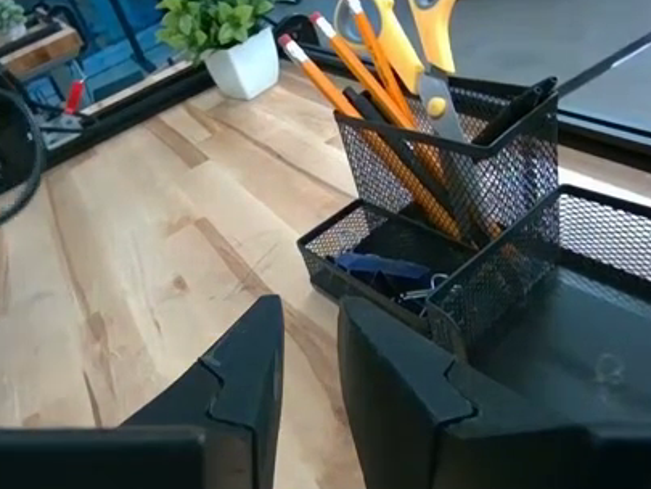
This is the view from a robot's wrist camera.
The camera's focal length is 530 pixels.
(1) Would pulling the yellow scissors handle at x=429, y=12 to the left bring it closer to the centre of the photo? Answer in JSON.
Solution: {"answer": "yes"}
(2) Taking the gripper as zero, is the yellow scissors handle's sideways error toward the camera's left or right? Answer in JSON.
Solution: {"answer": "right"}
